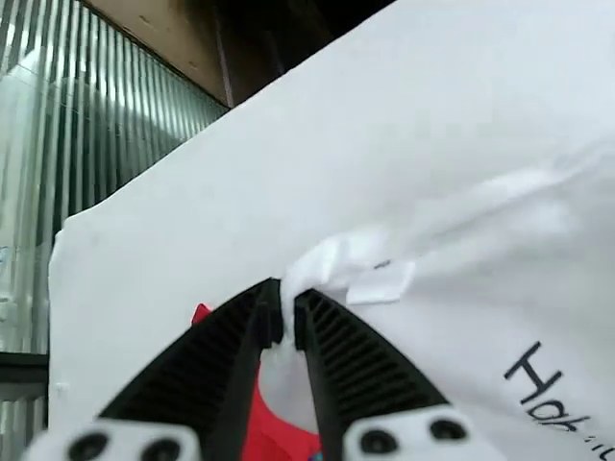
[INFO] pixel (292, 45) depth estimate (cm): 151.7
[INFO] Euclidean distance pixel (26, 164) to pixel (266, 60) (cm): 104.6
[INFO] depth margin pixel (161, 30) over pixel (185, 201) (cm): 65.1
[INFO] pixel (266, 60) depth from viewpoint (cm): 156.1
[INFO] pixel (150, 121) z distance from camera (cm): 97.8
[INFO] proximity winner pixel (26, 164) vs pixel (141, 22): pixel (26, 164)
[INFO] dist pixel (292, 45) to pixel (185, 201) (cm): 118.7
